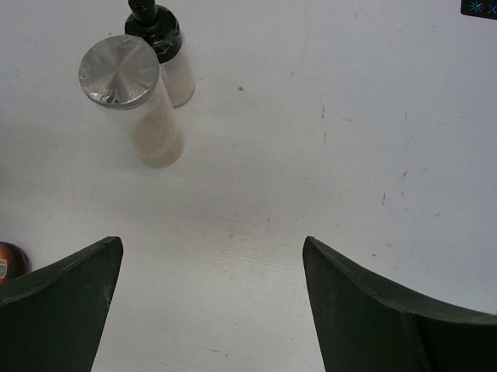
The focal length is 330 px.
The lateral move that lines the hand up with the silvery cap @ (127, 93) is 75 millimetres to the left.
The distance from the fingertips to the small black-capped bottle @ (161, 42) is 269 millimetres.
Depth-wise, along the approach, the silvery cap @ (127, 93) lies in front of the fingers by 164 millimetres.
